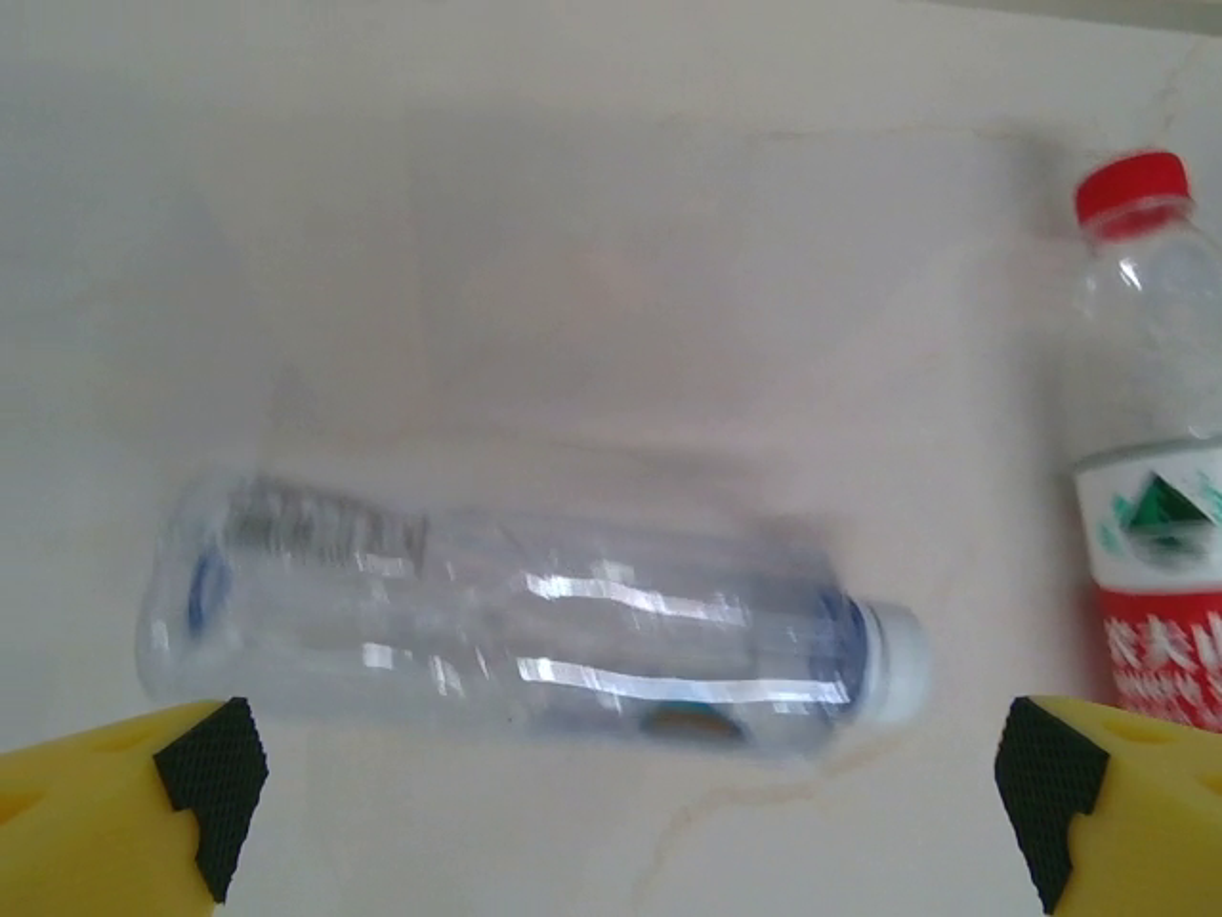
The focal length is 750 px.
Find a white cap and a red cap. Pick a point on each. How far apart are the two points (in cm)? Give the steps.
White cap: pixel (898, 644), depth ≈ 18.6 cm
Red cap: pixel (1152, 176), depth ≈ 23.8 cm
Gap in the image plane ≈ 17.0 cm
Depth gap = 23.8 − 18.6 = 5.2 cm
Straight-line distance = √(gap in the image plane² + depth gap²) = √(17.0² + 5.2²) = 17.8 cm
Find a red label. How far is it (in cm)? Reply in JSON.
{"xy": [1165, 639], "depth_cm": 20.8}
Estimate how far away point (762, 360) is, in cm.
24.5
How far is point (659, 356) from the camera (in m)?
0.24
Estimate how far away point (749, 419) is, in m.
0.24
